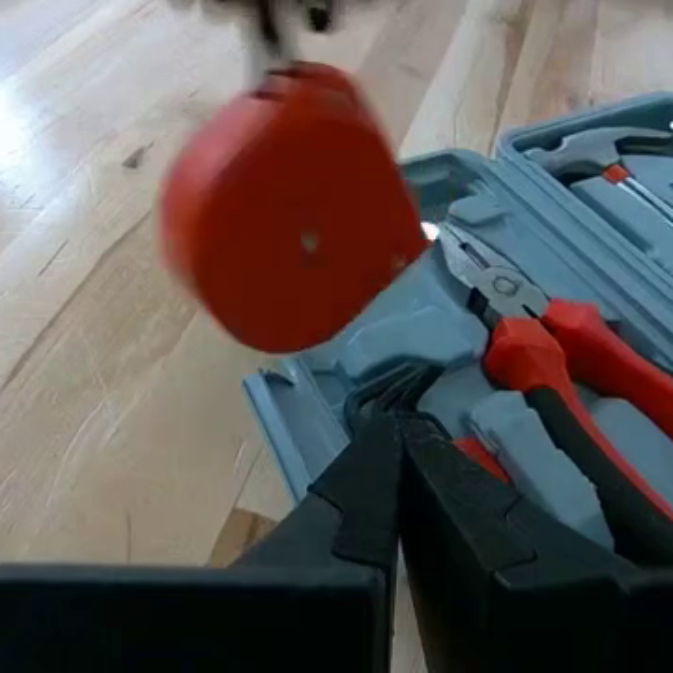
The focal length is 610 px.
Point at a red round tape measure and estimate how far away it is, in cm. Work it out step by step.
Location: (290, 234)
Opposite edges: (197, 294), (379, 130)
Apparent size = sqrt((379 - 197)^2 + (294 - 130)^2) = 245 px
Real size: about 5.9 cm
Distance from the camera = focal length * real size / apparent size = 610 * 5.9 / 245 = 14.7 cm
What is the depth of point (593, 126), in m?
0.28
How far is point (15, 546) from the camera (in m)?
0.18
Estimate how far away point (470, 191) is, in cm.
26.3
